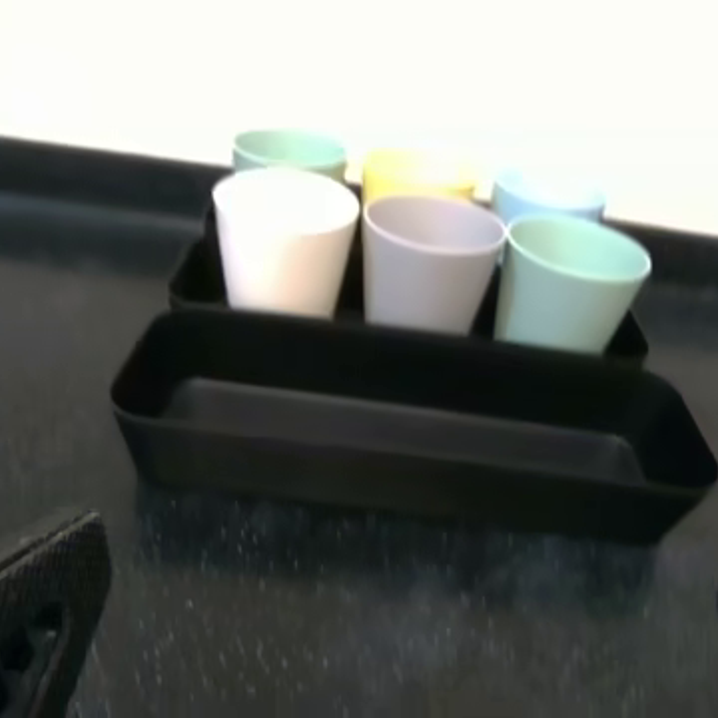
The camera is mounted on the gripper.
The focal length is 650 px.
Sweeping your eyes across this photo in one direction, from which side, left or right, should you start so that the green cup near (565, 308) is seen before the white cup near (286, 210)?
1: right 2: left
1
An arrow drawn on the photo from the white cup near (286, 210) to the green cup near (565, 308) points which way horizontally, right or left?
1: right 2: left
1
